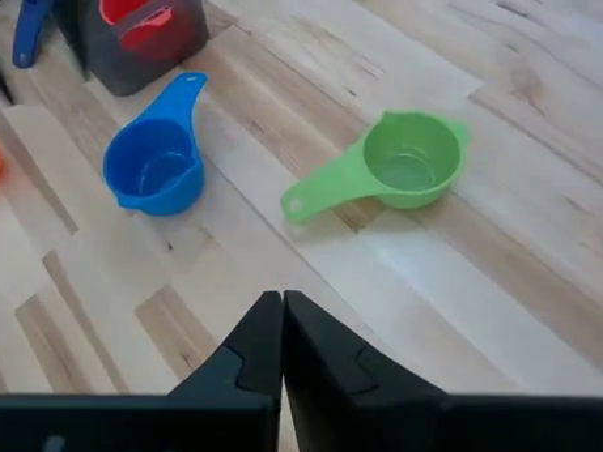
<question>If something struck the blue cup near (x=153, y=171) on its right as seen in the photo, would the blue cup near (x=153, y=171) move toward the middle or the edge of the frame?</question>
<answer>The edge</answer>
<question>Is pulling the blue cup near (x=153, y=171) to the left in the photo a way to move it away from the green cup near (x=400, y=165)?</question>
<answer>Yes</answer>
